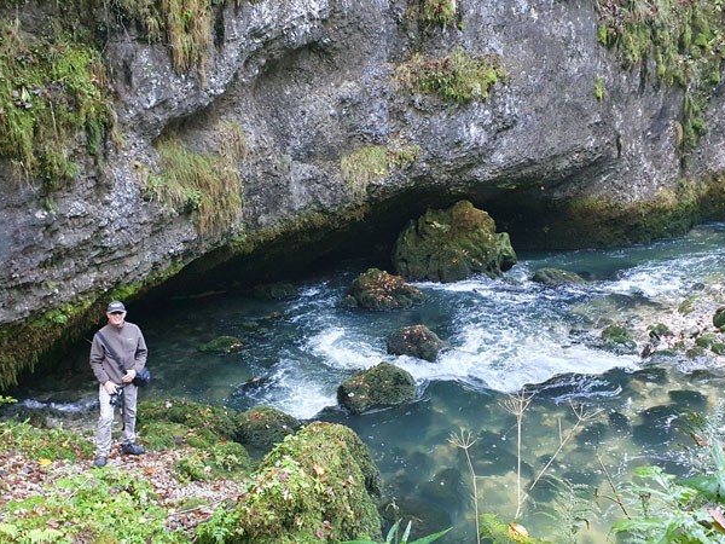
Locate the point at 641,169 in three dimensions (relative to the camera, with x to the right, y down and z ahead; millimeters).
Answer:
(8728, -3198, 18095)

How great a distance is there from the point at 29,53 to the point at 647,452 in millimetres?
9766

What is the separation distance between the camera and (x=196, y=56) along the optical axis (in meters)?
9.83

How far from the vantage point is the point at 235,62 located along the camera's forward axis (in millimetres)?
10679

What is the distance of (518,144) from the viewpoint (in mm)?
15355

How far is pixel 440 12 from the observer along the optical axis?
44.9ft

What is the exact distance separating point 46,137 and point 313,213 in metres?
6.40

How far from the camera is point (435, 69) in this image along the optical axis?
13968 millimetres

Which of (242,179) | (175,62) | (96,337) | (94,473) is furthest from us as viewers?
(242,179)

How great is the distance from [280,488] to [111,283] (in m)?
5.97

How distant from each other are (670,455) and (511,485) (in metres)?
2.21

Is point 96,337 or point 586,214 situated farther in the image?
point 586,214

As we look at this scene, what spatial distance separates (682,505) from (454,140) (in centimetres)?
1285

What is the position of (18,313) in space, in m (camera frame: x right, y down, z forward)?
(-4.70, 0.57, 8.17)

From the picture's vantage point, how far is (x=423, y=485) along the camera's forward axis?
748cm

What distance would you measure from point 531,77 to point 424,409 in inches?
388

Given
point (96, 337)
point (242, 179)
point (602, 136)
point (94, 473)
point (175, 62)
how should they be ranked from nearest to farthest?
point (94, 473), point (96, 337), point (175, 62), point (242, 179), point (602, 136)

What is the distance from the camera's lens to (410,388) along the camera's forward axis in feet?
32.0

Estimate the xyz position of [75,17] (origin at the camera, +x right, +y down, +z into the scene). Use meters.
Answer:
(-4.11, -3.65, 8.54)

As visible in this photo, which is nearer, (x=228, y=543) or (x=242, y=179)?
(x=228, y=543)

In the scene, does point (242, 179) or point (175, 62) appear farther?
point (242, 179)

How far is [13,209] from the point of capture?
25.3 ft

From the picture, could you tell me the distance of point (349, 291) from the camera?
48.5 ft
